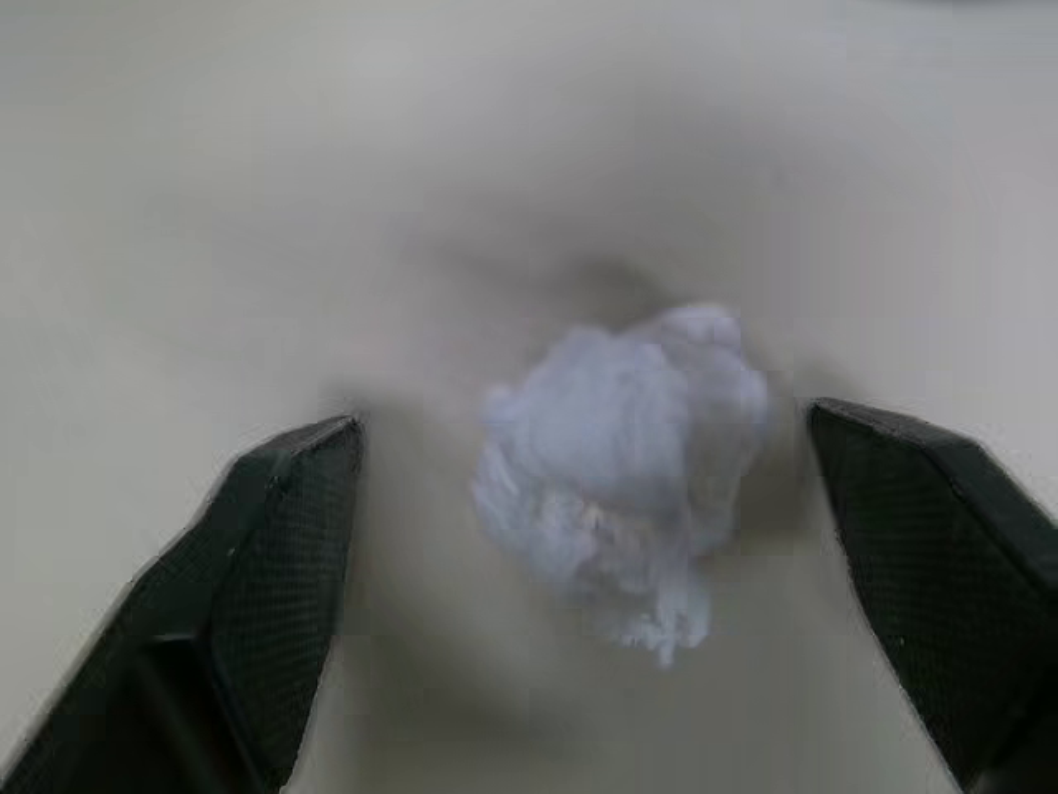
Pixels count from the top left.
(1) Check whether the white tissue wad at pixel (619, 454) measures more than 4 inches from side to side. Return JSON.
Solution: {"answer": false}
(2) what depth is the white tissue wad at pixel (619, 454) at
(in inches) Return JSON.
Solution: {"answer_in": 3.5}
